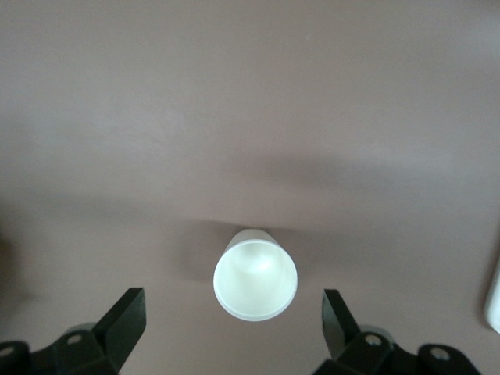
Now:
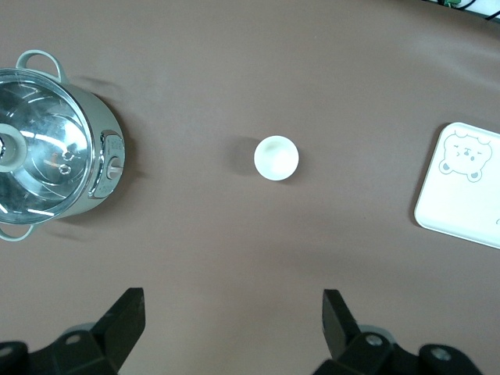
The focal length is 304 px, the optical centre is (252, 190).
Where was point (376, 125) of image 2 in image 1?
[419, 180]
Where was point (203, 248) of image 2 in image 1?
out of view
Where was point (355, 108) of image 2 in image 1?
[384, 156]
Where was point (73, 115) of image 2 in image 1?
out of view
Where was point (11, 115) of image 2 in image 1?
out of view
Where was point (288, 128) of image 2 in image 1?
[273, 199]
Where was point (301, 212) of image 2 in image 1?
[304, 329]
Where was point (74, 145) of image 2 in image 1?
out of view
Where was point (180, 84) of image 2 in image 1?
[78, 141]
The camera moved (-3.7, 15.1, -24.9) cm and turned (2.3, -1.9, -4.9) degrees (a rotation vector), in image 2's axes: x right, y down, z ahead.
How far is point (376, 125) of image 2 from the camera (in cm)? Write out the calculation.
Same point in image 1: (419, 180)
Lens distortion: small
With the camera's turn undone = (419, 180) rotated by (-2.3, 1.9, 4.9) degrees = (432, 207)
Disparity in y = 207 - 125 = 82 px
Pixels from centre = 207 - 190 = 17 px
Depth = (focal length * move down - pixels from centre * move ahead) / disparity = (304 * 15.1 - 17 * (-24.9)) / 82 = (4590.4 - (-423.3)) / 82 = 5013.7 / 82 = 61.1 cm
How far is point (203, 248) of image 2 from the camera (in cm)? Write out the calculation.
Same point in image 1: out of view, so can't triangulate
Estimated depth: about 62.3 cm
